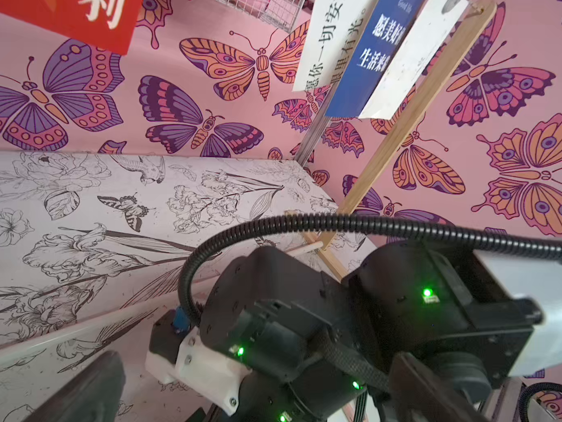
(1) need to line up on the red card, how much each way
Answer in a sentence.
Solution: Move 8.2 cm left and 11.1 cm up to align with the red card.
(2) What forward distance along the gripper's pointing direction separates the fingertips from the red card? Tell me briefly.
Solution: Close to 9.5 cm.
